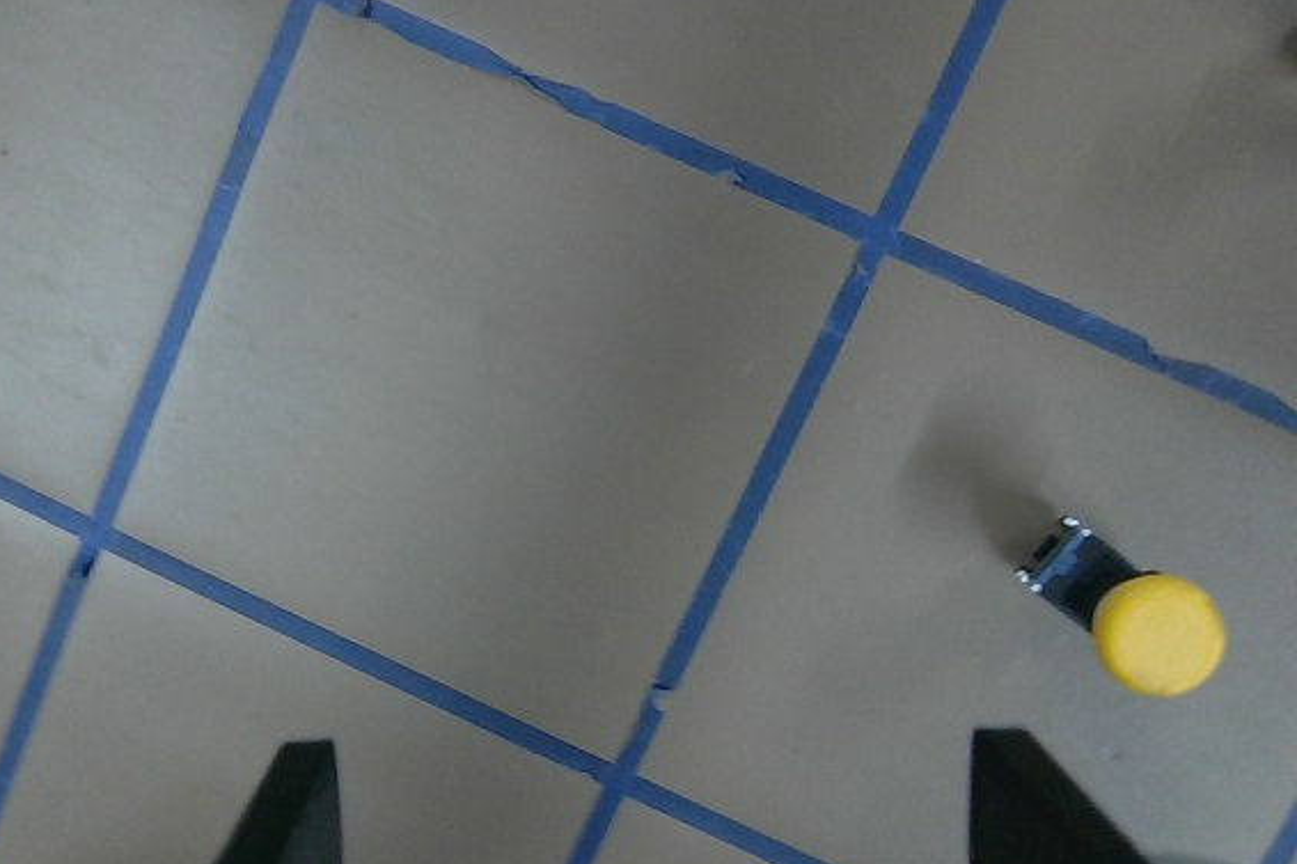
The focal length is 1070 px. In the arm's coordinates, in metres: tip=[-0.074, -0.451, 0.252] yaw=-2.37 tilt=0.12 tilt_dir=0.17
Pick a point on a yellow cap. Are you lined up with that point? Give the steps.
Yellow cap: pixel (1156, 624)
Going straight down, the gripper lands at: (669, 501)
Offset right in the picture ≈ 0.150 m
Offset up in the picture ≈ -0.026 m
Picture right, in the arm's axes = (cos(yaw), sin(yaw)) = (cos(-2.37), sin(-2.37)) = (-0.717, -0.697)
Picture up, in the arm's axes = (-sin(yaw), cos(yaw)) = (0.697, -0.717)
Move = offset right × picture right + offset up × picture up = 0.150 × (-0.717, -0.697) + (-0.026) × (0.697, -0.717) = (-0.126, -0.086) m
Goal = tip + move = (-0.074, -0.451) + (-0.126, -0.086) = (-0.200, -0.537) m
Distance to move = √((-0.126)² + (-0.086)²) = 0.153 m
Lined up (within 0.02 m)? 0.153 ≥ 0.02, so no
